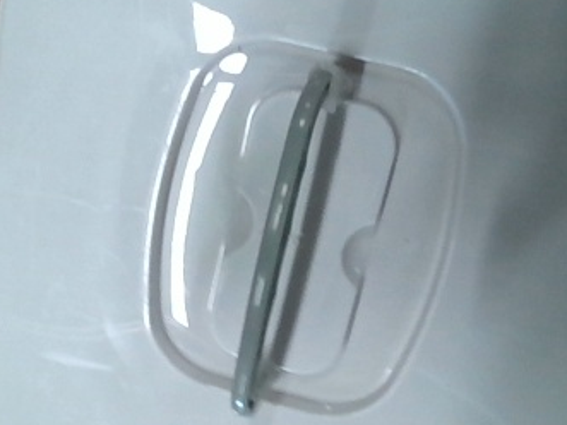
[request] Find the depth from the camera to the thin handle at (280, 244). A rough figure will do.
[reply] Roughly 221 mm
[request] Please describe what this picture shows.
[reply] The picture shows a clear, rounded, recessed shape on a pale surface, with a slim grey-green bar running across it.
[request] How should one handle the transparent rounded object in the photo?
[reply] Gently, to avoid scratching it.
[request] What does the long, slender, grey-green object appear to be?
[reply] A slim bar resembling a handle.
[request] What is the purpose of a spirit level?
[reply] A spirit level is used to check whether a surface is truly horizontal or vertical.
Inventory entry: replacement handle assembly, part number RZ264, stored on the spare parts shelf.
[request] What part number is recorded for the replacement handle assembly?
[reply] RZ264
